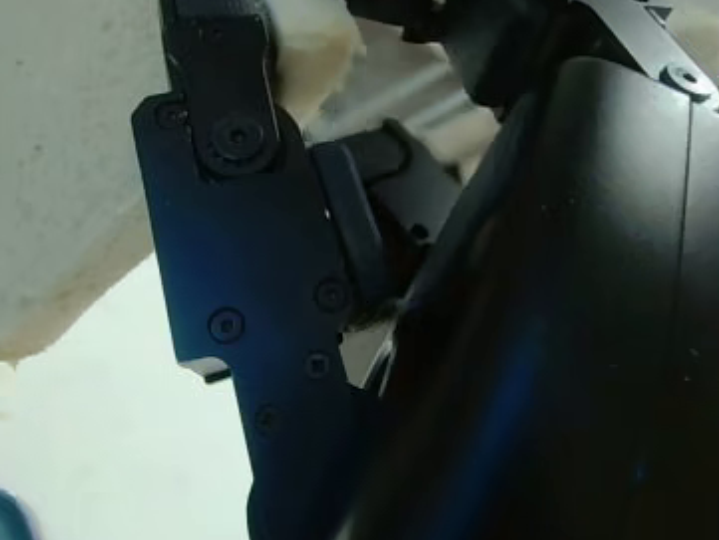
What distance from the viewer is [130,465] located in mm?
458

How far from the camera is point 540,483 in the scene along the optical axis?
5.4cm

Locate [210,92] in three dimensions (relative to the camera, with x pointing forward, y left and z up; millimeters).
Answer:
(77, 19, 23)

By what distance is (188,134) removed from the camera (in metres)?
0.077

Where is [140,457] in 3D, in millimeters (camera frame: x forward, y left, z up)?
(469, 161, -136)

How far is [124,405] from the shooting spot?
0.472m

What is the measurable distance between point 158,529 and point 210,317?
1.460 feet

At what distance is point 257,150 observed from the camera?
0.249 ft

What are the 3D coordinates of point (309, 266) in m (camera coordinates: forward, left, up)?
(0.075, 0.006, 0.001)

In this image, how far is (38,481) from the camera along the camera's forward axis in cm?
39.3

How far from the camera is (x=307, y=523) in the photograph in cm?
7.0

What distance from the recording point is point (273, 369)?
0.073m

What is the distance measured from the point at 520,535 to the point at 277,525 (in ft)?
0.094

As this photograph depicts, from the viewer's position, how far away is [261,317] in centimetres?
7.4
